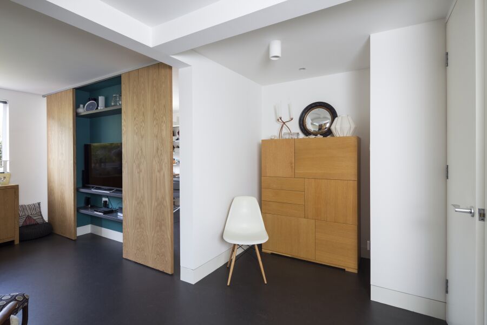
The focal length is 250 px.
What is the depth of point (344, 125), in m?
2.920
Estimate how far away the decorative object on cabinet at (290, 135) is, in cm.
334.8
